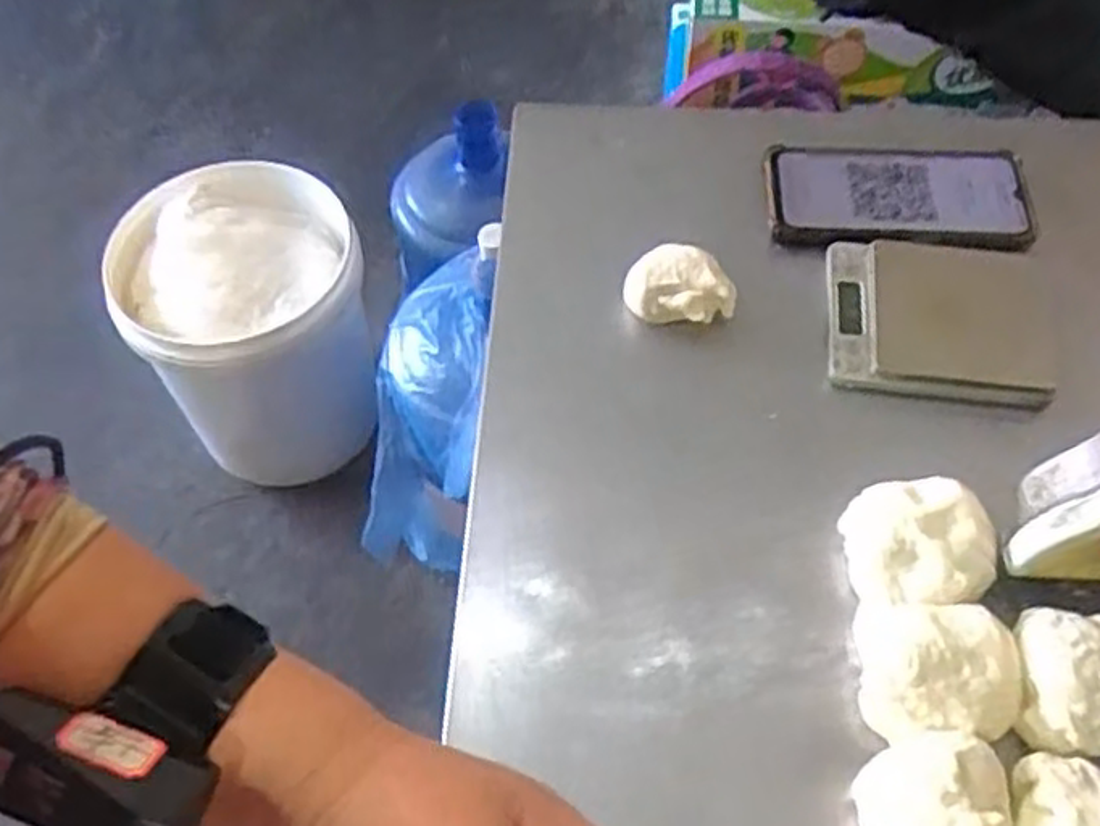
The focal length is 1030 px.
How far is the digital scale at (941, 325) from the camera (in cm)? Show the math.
Endpoints: (828, 310), (1053, 335)
Actual size ≈ 13.5 cm
Apparent size = √((1053 - 828)² + (335 - 310)²) = 226 px
Depth = focal length × actual size / apparent size = 1030 × 13.5 / 226 = 61.5 cm
